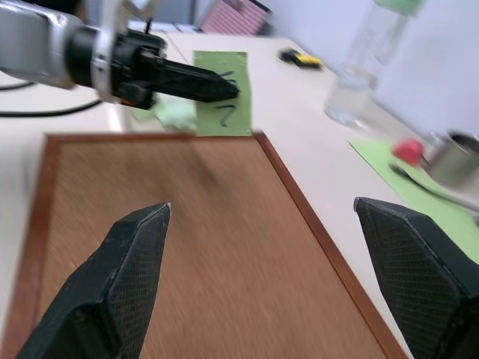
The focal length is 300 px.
Prompt: If this photo were flipped upside down, would the red pushpin appear below the green note?
1) no
2) yes
Response: 2

Prompt: Suppose the picture is drawn on a screen starting at its bottom row. Which shows up first, the red pushpin or the green note?
1) the red pushpin
2) the green note
Response: 2

